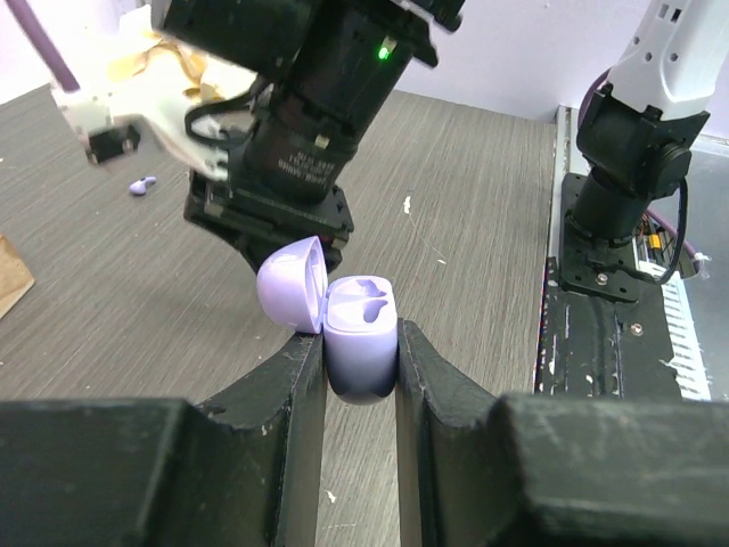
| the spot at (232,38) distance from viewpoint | 0.186 metres |
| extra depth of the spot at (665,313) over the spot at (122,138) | 0.170 metres |
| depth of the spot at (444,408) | 0.075 metres |
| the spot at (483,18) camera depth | 0.659 metres |
